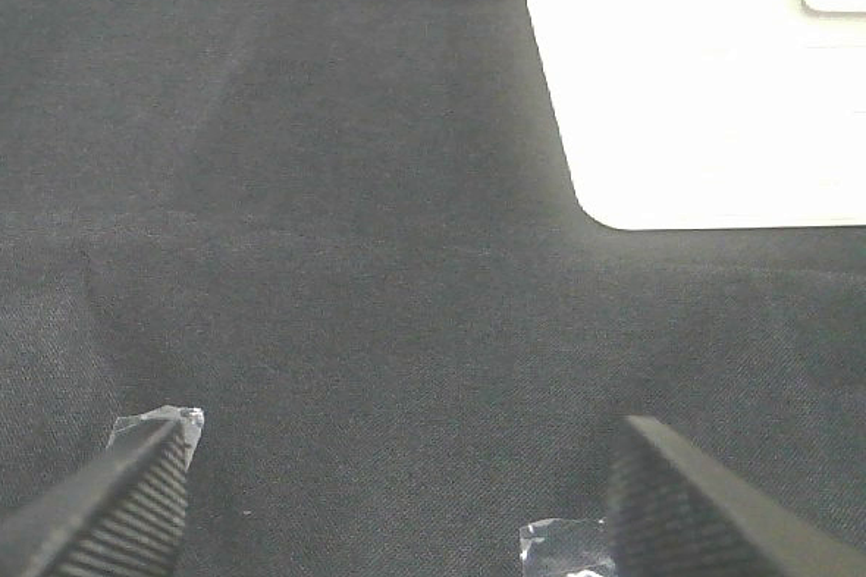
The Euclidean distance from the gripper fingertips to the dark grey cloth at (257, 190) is 417 mm.
